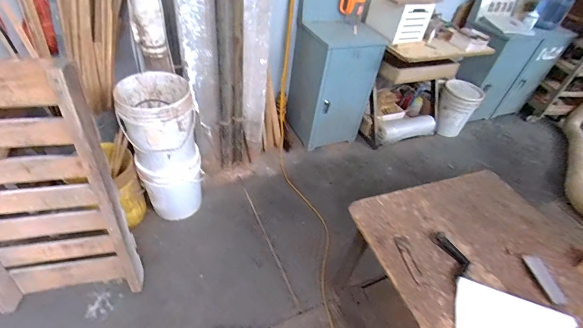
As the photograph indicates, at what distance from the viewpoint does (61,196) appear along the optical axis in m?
1.11

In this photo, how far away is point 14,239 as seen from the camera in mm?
1194

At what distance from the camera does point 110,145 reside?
4.964 feet

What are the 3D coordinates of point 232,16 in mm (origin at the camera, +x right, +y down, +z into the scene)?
(-245, -613, 1288)

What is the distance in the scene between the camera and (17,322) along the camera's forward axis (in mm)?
1284

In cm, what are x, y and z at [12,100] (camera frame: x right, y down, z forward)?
(-81.0, -18.3, 89.8)

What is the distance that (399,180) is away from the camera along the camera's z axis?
205.6 cm

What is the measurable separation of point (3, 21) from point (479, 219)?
196.6cm

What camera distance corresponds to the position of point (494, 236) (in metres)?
1.06

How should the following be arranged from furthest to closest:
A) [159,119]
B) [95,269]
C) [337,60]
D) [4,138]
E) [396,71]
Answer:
[396,71] → [337,60] → [95,269] → [159,119] → [4,138]

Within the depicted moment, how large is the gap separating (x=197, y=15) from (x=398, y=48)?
1129 mm

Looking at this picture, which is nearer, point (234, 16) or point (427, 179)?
point (234, 16)

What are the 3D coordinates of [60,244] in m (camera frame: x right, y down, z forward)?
(-0.943, 0.328, 1.263)

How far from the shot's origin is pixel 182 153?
1398 mm

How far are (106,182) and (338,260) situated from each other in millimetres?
1127

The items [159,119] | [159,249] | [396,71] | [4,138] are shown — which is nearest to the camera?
[4,138]

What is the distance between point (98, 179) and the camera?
40.39 inches

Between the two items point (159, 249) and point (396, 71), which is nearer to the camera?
point (159, 249)

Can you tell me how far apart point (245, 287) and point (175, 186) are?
0.58m

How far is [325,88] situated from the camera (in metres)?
1.85

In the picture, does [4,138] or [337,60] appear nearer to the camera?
[4,138]

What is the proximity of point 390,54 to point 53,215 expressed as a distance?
185.4cm

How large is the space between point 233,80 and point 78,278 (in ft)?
3.71
